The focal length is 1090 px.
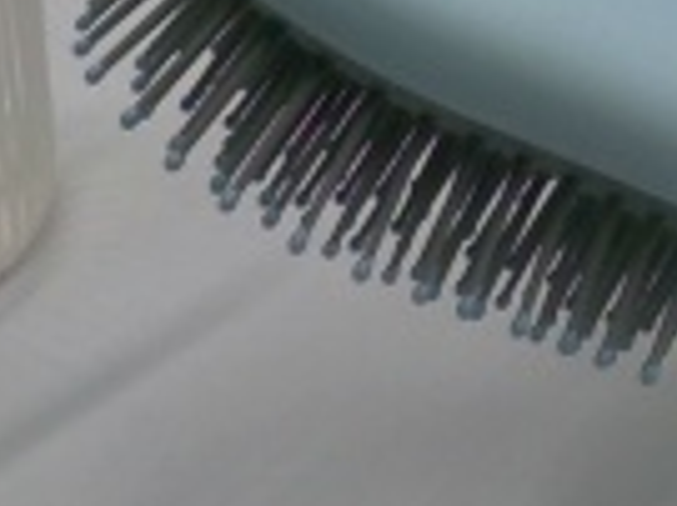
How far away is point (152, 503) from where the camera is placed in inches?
8.35

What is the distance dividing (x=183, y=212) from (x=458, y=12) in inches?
7.36

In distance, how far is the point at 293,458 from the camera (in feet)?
0.73

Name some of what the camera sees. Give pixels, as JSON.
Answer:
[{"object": "bristles", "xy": [443, 192]}]

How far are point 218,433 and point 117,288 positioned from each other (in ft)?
0.18

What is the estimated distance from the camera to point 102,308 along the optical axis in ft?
0.85

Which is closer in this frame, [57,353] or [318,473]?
[318,473]

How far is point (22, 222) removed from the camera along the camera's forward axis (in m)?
0.26

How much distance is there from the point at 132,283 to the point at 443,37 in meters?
0.17

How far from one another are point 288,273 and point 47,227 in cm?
6.5

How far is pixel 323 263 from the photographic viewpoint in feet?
0.91

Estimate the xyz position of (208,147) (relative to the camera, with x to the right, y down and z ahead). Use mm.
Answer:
(-38, -30, 314)

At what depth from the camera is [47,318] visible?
0.26 metres

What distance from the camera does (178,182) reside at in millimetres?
301

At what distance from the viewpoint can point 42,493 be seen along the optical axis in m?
0.21

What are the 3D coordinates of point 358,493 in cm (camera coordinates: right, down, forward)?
(0.4, 4.9, 21.7)
